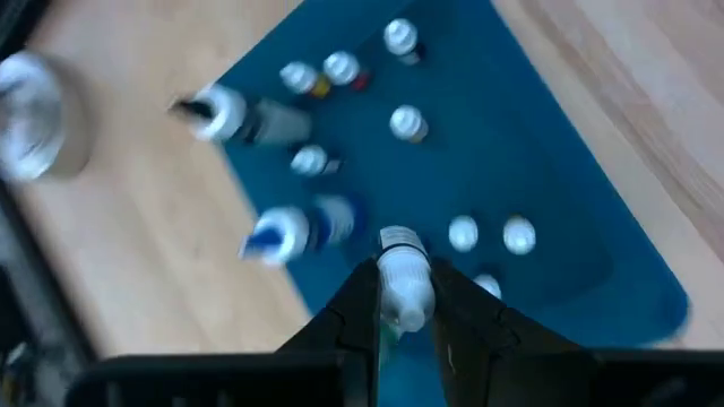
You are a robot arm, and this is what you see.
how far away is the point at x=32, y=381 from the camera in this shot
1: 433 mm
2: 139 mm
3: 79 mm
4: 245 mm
1
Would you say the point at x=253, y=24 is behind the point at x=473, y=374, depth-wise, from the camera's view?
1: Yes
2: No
1
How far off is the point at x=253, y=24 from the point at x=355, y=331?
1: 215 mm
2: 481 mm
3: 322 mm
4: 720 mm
3
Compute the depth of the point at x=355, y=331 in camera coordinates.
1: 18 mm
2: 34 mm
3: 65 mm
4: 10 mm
3
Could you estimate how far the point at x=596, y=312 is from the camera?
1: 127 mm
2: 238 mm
2
